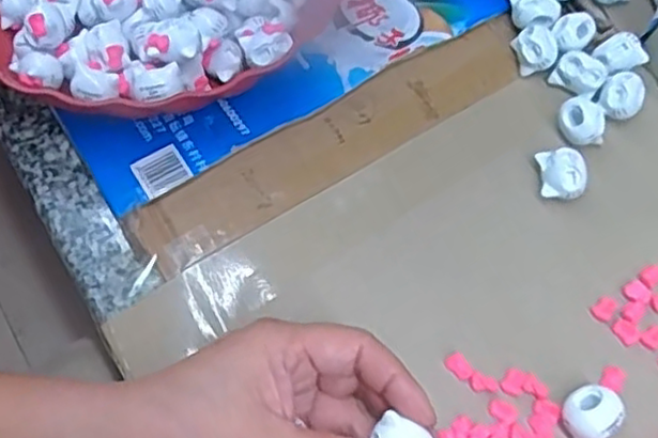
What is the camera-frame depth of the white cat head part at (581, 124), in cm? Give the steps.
Edges: (581, 96), (581, 146)
True size across the line of sight ≈ 2.6 cm
Apparent size = 146 − 96 = 50 px
Focal length ≈ 730 px
Depth = focal length × true size / apparent size = 730 × 2.6 / 50 = 38.0 cm
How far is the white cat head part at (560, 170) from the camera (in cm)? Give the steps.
Edges: (562, 146), (562, 200)
True size across the line of sight ≈ 2.7 cm
Apparent size = 200 − 146 = 54 px
Depth = focal length × true size / apparent size = 730 × 2.7 / 54 = 36.5 cm
